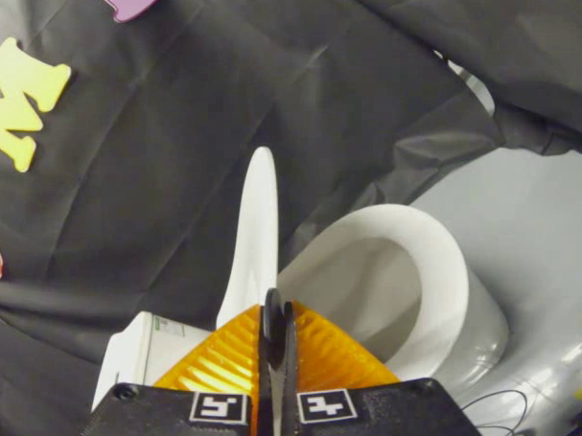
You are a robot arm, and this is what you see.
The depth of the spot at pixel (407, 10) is 50.4 centimeters.
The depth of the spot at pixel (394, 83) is 81.5 centimeters.
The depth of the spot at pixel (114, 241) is 93.5 centimeters.
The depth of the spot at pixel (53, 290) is 91.9 centimeters.
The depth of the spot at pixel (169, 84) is 76.4 centimeters.
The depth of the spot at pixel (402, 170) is 105.6 centimeters.
